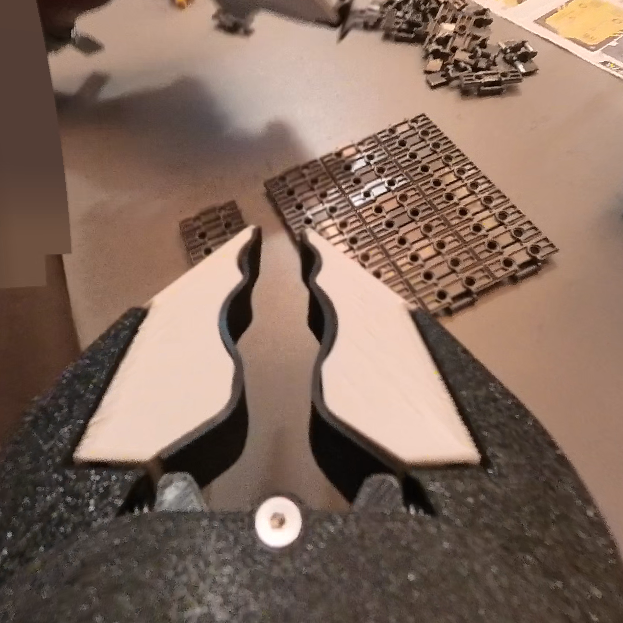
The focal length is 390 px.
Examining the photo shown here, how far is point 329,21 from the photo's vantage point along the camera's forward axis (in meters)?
0.197

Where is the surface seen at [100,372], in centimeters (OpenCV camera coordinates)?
(-4.2, 1.2, 7.7)

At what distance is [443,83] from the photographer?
0.871 ft

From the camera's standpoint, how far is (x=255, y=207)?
0.238 metres

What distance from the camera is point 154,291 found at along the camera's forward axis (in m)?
0.221

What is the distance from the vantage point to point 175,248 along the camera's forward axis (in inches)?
9.11

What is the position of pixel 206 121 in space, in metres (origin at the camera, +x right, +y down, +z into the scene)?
(-0.077, -0.140, 0.271)

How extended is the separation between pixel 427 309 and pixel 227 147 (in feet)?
0.563

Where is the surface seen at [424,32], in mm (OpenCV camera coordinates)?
(84, -209, 279)

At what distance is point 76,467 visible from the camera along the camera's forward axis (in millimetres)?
63

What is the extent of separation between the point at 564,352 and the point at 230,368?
0.175 m

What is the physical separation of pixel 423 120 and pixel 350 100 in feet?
0.184

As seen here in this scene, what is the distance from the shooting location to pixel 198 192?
24.6 centimetres

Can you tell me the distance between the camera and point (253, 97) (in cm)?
27.7

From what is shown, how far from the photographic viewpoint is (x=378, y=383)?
8.0cm

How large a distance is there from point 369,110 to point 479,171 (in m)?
0.088
